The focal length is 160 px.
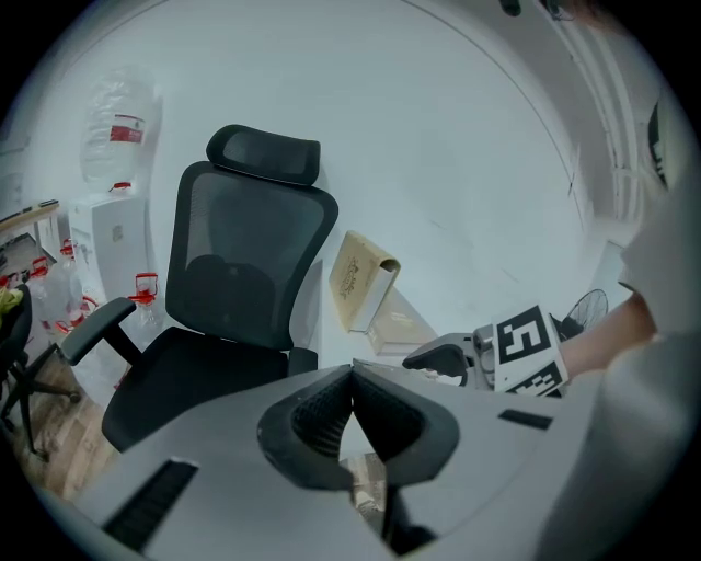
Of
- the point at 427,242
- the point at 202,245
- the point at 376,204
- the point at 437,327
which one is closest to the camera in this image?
the point at 202,245

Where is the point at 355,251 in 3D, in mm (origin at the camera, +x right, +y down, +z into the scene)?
(7, -61, 341)

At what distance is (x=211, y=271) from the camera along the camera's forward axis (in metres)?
0.449

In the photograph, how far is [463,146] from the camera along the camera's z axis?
564mm

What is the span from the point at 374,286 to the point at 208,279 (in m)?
0.546

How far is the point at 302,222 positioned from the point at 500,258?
1.181 m

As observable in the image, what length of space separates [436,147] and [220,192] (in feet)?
2.808

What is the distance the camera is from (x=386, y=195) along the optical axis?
633mm

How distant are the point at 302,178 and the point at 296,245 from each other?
20.8 centimetres

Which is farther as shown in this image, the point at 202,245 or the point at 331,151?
the point at 331,151

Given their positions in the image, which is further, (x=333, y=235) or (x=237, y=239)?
(x=333, y=235)

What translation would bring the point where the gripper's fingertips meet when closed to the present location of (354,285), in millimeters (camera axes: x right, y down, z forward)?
(-3, -44, 211)

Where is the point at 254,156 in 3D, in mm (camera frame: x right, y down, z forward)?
(-301, -386, 396)

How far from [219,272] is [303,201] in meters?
0.360

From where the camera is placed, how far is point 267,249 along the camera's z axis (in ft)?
1.582

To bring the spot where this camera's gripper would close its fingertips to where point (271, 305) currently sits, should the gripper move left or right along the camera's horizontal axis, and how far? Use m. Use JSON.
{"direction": "left", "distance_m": 0.284}

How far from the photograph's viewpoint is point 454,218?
0.727m

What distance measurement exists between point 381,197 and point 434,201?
0.261 m

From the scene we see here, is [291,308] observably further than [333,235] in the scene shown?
No

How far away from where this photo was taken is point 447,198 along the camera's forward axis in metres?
0.677

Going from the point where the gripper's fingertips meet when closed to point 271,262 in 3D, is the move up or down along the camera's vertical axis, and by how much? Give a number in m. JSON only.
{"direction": "up", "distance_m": 0.111}

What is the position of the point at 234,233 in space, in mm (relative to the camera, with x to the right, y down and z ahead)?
(-369, -148, 448)

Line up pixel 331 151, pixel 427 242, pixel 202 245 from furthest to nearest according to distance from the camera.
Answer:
pixel 427 242
pixel 331 151
pixel 202 245

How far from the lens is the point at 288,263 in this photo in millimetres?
503

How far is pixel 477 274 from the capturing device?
0.863m

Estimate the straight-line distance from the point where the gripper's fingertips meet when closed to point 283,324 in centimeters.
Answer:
52.0

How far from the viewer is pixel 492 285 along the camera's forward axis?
926 millimetres
